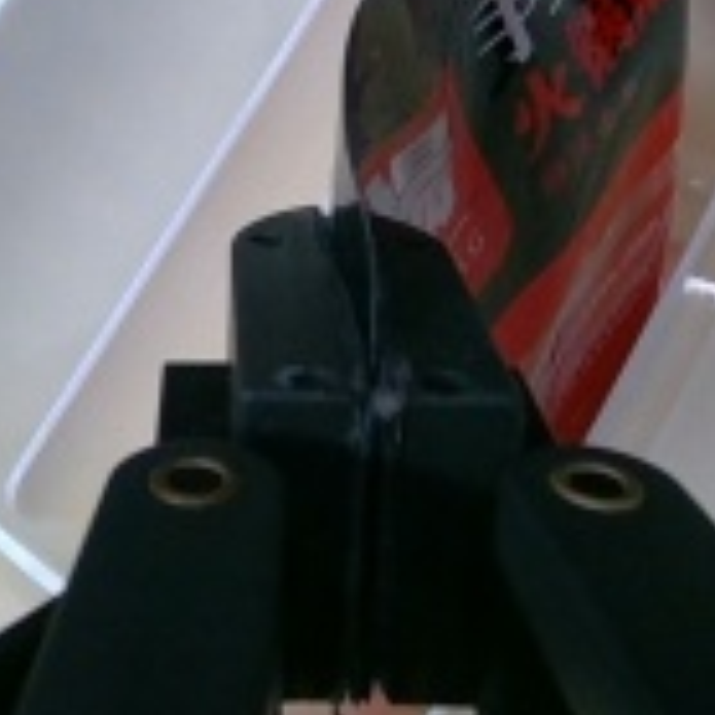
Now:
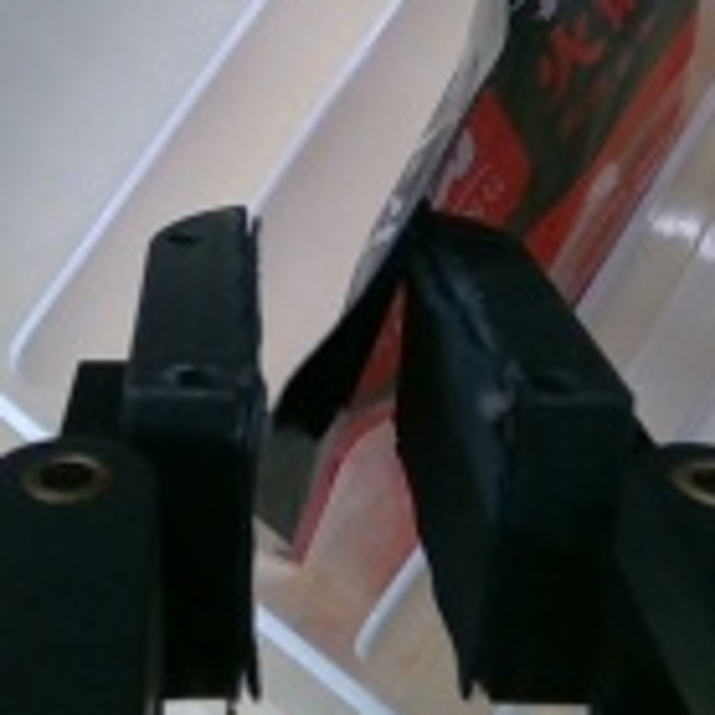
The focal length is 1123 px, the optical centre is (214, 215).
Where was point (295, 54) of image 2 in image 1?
[289, 156]
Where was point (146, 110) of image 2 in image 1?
[137, 218]
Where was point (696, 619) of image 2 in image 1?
on the gripper
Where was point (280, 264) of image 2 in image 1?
hidden
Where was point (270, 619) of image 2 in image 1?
out of view
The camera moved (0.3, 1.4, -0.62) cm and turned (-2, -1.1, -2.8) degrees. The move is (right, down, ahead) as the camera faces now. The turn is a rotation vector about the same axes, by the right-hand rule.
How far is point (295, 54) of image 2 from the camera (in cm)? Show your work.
In image 1: (289, 156)
Lens distortion: small
With the camera's turn undone = (289, 156) rotated by (2, 1.1, 2.8) degrees = (315, 121)
Shift in y = 121 - 54 = 67 px
Pixels from centre = 121 - 215 = -94 px
Depth = (focal length · move down - pixels from centre · move ahead) / shift = (1123 · 1.4 - (-94) · (-0.62)) / 67 = (1572.2 - 58.28) / 67 = 1513.92 / 67 = 22.6 cm
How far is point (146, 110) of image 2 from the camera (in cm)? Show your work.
In image 1: (137, 218)
Lens distortion: small
With the camera's turn undone = (137, 218) rotated by (2, 1.1, 2.8) degrees = (159, 176)
Shift in y = 176 - 110 = 66 px
Pixels from centre = 176 - 215 = -39 px
Depth = (focal length · move down - pixels from centre · move ahead) / shift = (1123 · 1.4 - (-39) · (-0.62)) / 66 = (1572.2 - 24.18) / 66 = 1548.02 / 66 = 23.5 cm
